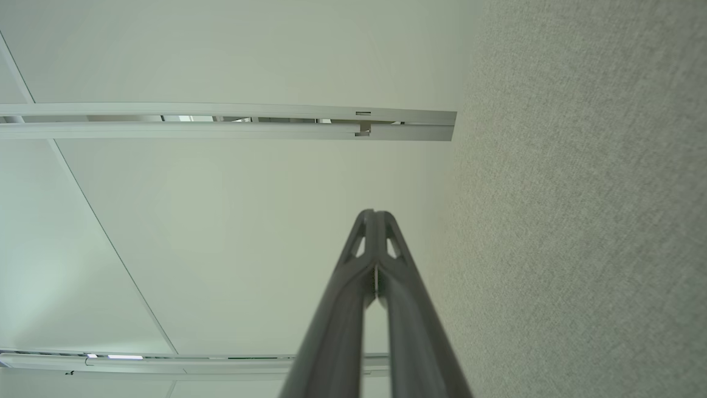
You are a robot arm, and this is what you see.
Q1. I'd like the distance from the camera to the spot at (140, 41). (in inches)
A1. About 17.4 in

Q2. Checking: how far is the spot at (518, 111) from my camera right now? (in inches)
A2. About 9.3 in

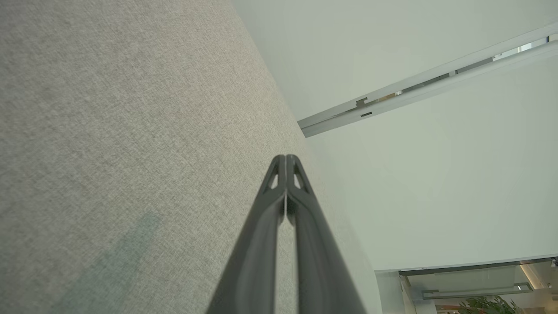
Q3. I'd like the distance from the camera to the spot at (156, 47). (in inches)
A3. About 7.2 in

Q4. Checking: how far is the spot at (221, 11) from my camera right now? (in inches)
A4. About 12.3 in

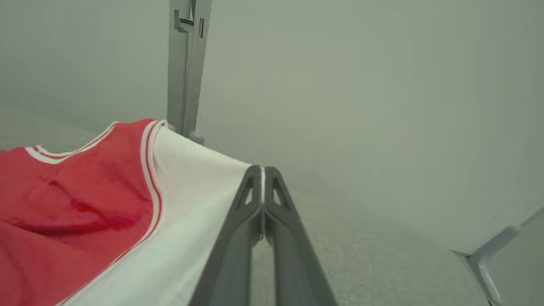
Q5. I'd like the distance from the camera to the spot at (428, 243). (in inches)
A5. About 14.2 in

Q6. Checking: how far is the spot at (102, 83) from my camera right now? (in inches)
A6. About 21.9 in

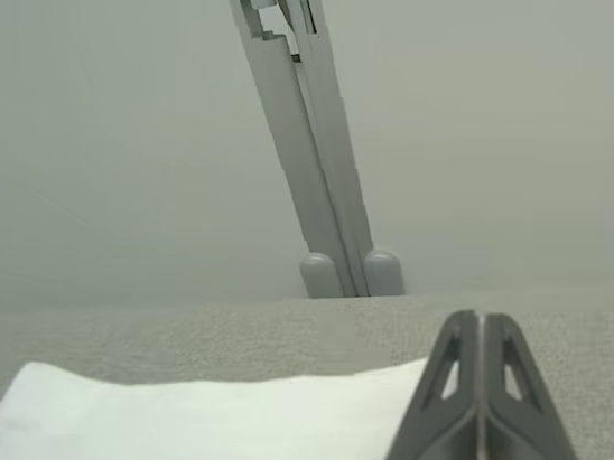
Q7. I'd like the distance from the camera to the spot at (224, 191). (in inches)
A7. About 25.0 in

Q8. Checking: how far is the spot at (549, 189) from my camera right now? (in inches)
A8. About 20.6 in

